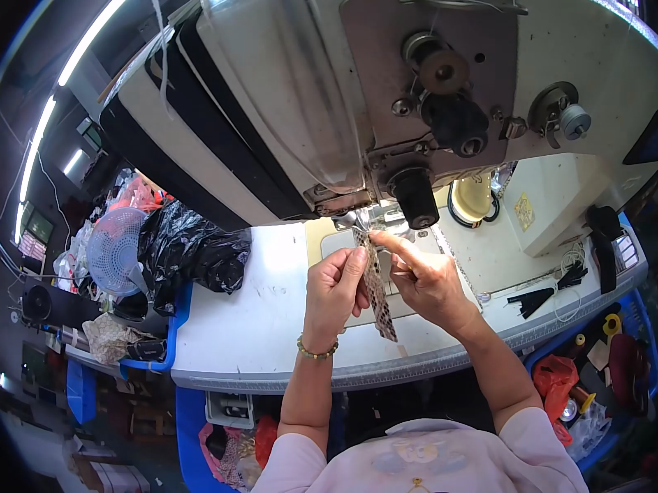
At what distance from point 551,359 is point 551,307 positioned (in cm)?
21.8

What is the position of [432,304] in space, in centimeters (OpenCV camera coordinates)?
(10.1, 5.7, 23.1)

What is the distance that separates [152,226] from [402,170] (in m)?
0.71

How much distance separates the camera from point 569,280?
0.29m

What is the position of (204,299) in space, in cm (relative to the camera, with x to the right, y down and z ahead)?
(-30.5, 12.7, 55.2)

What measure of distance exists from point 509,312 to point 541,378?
10.02 inches

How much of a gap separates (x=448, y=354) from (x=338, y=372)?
182 mm

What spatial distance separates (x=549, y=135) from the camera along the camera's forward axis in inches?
3.19

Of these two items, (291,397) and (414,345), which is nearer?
(291,397)

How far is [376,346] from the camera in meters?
0.39

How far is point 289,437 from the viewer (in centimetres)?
26.4

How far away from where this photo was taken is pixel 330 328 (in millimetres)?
247

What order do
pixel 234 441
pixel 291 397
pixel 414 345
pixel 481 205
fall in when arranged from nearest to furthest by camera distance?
pixel 481 205, pixel 291 397, pixel 414 345, pixel 234 441

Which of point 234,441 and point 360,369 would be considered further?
point 234,441

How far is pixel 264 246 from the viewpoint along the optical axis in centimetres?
56.8

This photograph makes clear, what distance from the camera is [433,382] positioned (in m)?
0.54

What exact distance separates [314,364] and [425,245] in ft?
0.88

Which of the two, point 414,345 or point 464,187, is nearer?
point 464,187

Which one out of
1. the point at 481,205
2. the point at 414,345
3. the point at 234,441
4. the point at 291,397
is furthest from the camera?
the point at 234,441

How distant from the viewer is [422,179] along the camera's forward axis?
0.12 meters

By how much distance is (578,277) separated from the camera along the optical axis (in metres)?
0.29

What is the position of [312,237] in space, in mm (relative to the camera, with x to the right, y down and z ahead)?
(-32, -18, 496)

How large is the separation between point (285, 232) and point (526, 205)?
19.10 inches
